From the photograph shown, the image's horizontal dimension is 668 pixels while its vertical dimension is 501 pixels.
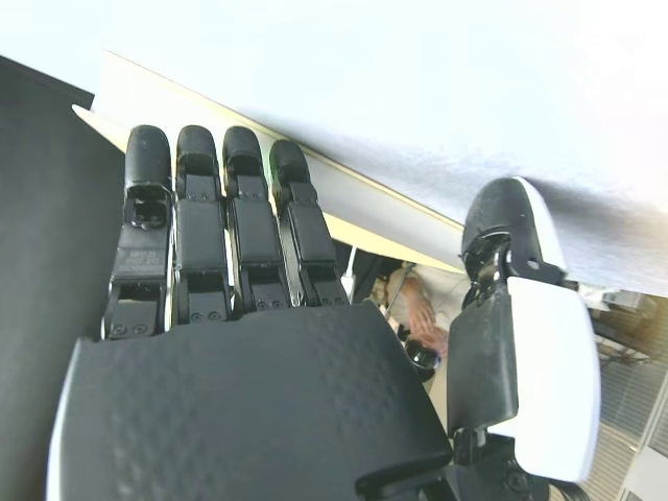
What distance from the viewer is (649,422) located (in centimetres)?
129.3

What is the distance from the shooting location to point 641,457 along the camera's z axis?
50.21 inches

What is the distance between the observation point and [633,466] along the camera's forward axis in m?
1.29
